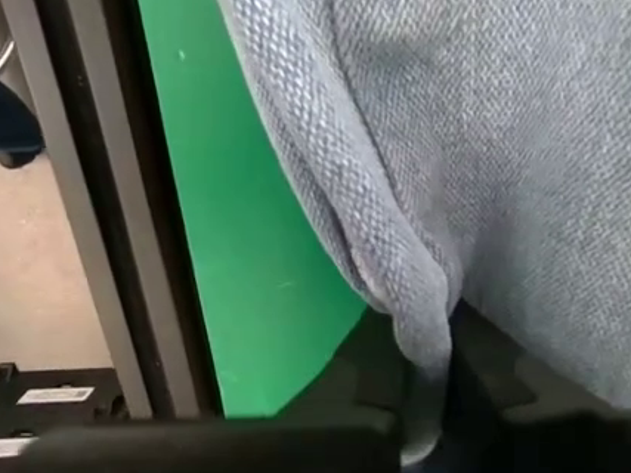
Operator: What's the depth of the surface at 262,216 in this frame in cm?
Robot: ~9.5 cm
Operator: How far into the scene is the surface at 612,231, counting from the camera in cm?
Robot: ~8.2 cm
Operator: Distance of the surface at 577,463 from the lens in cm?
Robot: ~4.0 cm
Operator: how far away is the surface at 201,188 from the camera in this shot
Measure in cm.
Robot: ~9.4 cm
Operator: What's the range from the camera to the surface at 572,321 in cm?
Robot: ~8.9 cm
